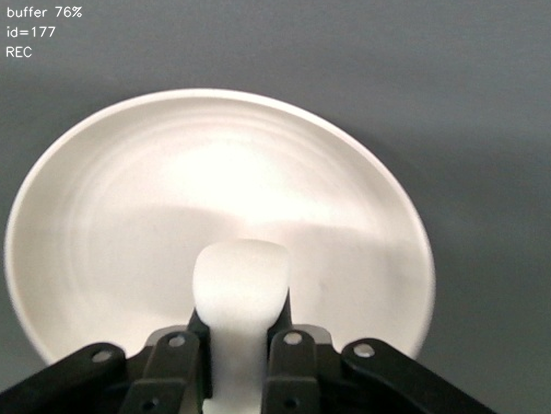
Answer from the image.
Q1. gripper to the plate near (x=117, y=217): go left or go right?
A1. Left.

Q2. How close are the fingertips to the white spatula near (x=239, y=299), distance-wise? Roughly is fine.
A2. 44 mm.

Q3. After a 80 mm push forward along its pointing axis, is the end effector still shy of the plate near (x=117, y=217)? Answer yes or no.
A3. No.

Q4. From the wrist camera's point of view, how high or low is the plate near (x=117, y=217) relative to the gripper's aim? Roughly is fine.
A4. Up 35 mm.

